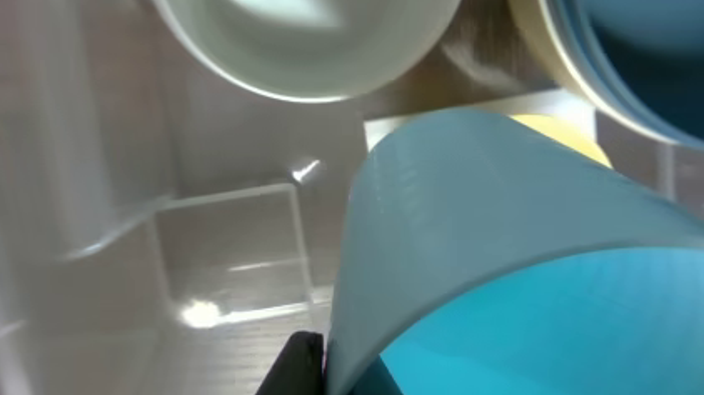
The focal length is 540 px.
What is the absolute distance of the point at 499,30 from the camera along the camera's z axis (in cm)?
27.9

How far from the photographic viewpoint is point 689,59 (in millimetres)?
264

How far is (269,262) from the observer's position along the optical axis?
28.9cm

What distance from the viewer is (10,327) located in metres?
0.275

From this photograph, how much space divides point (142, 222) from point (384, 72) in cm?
14.9

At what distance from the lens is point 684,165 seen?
316mm

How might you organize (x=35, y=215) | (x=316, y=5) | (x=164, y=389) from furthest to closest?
(x=164, y=389), (x=35, y=215), (x=316, y=5)

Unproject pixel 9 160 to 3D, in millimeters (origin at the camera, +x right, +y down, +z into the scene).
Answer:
(-170, -18, 257)

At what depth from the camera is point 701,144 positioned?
209mm

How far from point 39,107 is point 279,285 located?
15.2 centimetres

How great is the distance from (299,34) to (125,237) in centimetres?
13.7

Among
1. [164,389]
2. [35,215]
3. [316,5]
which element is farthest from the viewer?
[164,389]

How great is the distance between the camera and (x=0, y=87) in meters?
0.249

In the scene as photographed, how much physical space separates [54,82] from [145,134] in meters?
0.089

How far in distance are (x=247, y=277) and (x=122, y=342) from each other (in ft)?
0.249

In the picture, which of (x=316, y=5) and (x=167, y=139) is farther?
(x=167, y=139)

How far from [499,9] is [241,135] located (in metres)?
0.147

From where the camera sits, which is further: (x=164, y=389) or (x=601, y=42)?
(x=164, y=389)

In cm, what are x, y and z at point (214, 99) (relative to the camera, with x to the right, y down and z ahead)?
(-6.9, -4.9, 26.6)

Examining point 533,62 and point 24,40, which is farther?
point 533,62

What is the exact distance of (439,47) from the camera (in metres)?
0.276

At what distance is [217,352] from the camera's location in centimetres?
29.7

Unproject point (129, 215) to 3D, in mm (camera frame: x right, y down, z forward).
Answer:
(-115, 9, 272)
